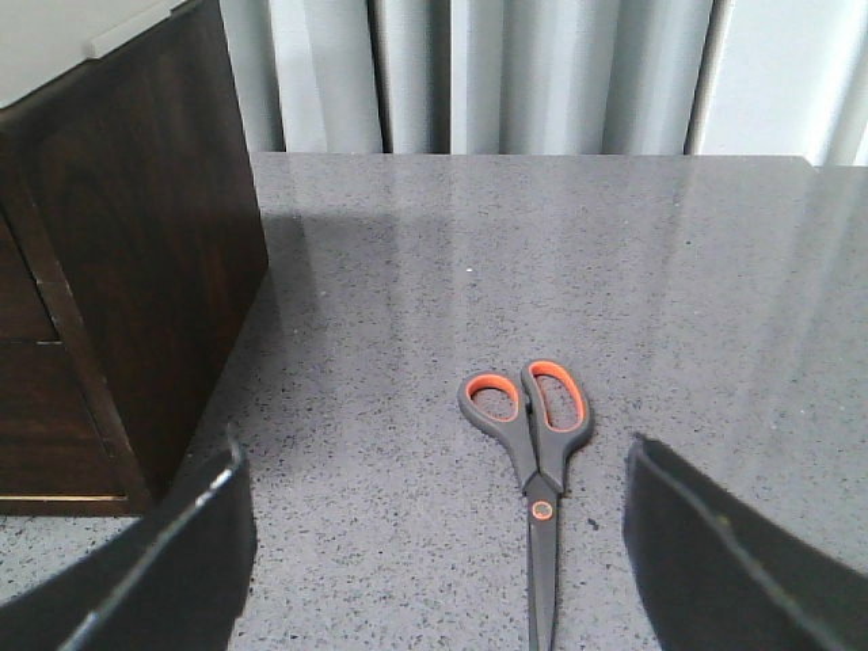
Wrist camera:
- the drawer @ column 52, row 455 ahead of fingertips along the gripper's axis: 177mm
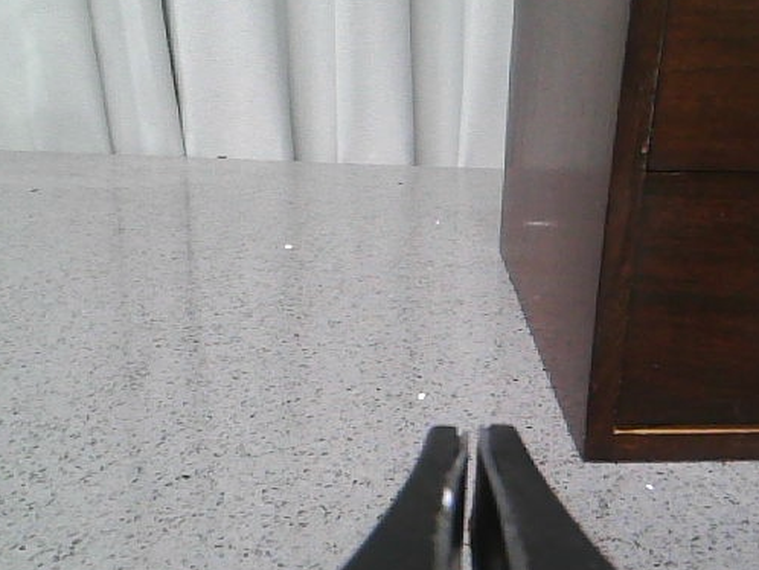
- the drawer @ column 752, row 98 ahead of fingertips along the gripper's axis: 153mm
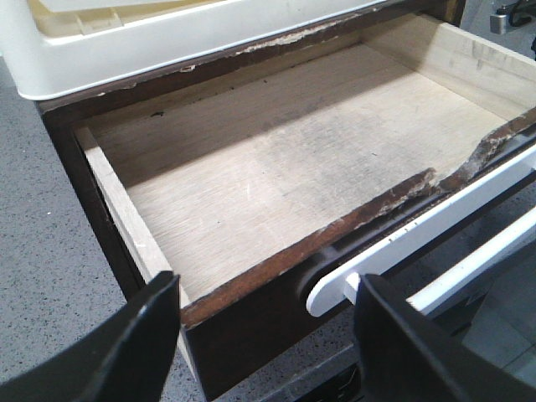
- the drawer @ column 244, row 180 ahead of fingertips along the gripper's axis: 190mm
